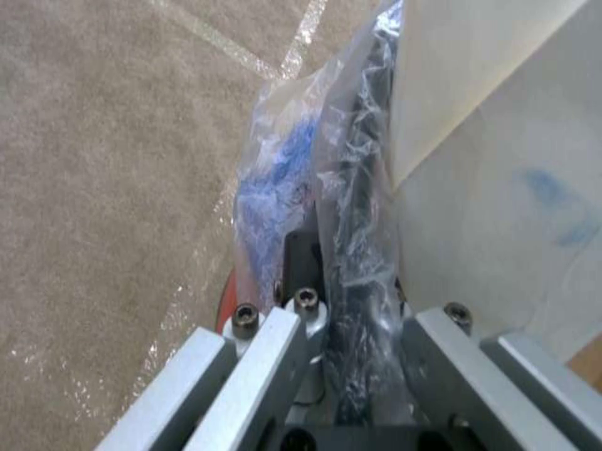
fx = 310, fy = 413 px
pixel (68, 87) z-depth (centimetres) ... 51.0
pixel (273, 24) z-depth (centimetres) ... 74.9
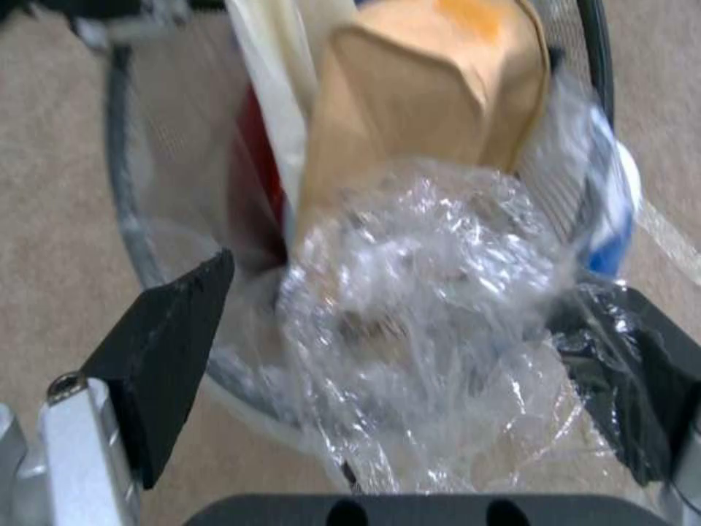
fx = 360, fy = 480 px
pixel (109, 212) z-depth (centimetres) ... 56.7
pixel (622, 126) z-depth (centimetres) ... 62.9
